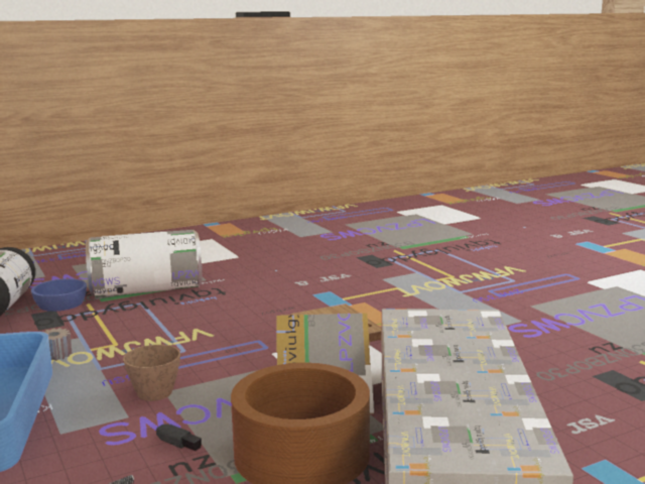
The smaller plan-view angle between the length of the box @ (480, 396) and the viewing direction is 4°.
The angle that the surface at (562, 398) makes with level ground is 0°.
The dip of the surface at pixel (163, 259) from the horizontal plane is 70°.
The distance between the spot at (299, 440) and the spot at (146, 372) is 0.173 m.
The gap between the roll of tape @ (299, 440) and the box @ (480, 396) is 0.010 m.
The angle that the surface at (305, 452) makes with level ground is 90°.
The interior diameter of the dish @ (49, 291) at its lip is 0.051 m.
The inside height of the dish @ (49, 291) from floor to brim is 0.015 m.
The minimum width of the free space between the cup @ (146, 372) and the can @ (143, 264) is 0.205 m.
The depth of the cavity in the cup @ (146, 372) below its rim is 0.030 m.
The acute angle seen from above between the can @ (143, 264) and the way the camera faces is 76°.
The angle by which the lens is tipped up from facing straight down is 74°.
